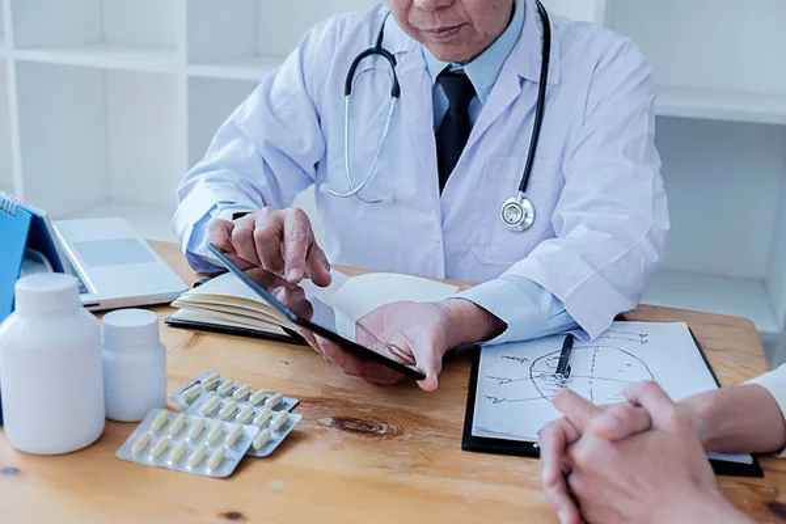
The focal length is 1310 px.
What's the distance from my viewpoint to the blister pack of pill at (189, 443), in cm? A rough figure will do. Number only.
99
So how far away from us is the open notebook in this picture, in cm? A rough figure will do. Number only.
121
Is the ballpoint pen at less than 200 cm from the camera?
Yep
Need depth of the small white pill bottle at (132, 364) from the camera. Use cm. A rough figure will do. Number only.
101
